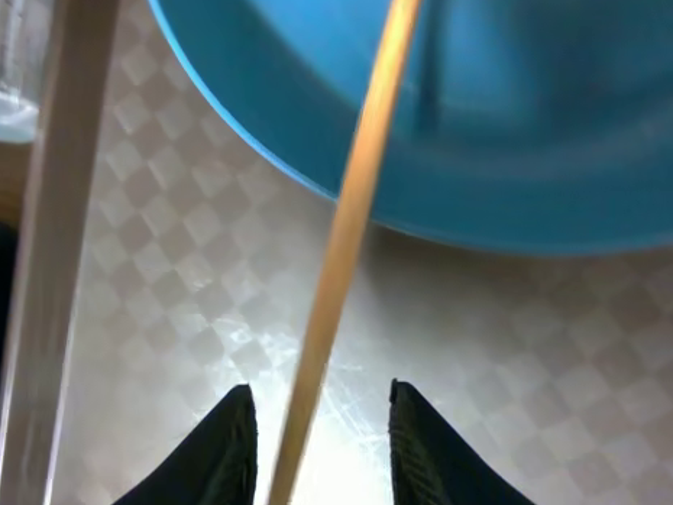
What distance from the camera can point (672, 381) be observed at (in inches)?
5.74

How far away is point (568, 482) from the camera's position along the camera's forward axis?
152 mm

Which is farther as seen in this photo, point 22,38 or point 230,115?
point 22,38

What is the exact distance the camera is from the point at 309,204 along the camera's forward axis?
161mm

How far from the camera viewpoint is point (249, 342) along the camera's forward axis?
0.17 metres

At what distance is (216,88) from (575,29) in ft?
0.36

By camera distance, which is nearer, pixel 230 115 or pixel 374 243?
pixel 230 115

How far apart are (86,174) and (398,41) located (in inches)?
5.03

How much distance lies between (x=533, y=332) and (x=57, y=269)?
169mm

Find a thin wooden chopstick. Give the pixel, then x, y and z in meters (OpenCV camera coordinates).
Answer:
(361, 196), at (0.005, -0.012, 0.097)

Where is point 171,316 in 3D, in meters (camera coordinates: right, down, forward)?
(-0.061, 0.023, 0.170)

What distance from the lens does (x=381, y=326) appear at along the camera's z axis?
0.521ft

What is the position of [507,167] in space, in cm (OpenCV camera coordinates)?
(5.1, -2.6, 14.4)

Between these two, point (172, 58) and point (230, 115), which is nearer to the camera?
point (230, 115)

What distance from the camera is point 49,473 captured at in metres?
0.18

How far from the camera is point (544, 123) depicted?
0.14m

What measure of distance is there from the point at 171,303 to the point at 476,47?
0.14 meters

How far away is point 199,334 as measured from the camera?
169 millimetres
